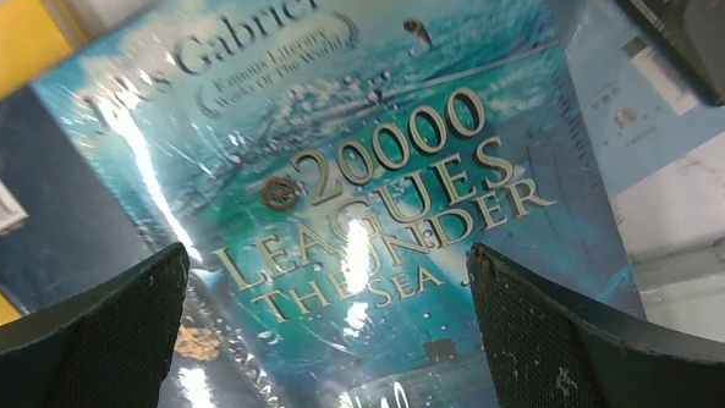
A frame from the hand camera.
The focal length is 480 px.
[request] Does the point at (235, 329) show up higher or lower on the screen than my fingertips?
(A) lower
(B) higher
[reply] A
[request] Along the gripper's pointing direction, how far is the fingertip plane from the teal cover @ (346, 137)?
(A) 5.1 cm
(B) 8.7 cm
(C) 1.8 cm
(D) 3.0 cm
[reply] D
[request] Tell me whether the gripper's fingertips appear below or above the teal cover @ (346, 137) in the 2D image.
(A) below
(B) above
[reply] A
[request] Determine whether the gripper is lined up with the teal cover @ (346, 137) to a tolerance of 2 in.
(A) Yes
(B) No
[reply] A
